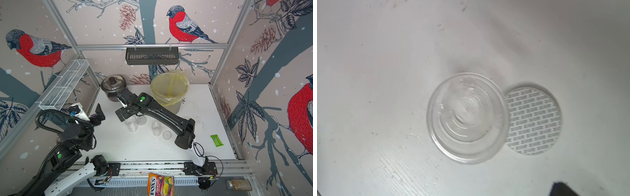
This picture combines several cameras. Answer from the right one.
The distance between the lens and point 332,106 is 35 cm.
From the look of it, point 320,21 is 35 cm from the camera.
Straight-line distance, point 332,106 to the jar at pixel 466,118: 21 cm.
The image puts the jar at pixel 466,118 at a depth of 36 cm.
Point 534,135 sits 36 cm from the camera.
From the look of it, point 475,128 is 36 cm from the camera.
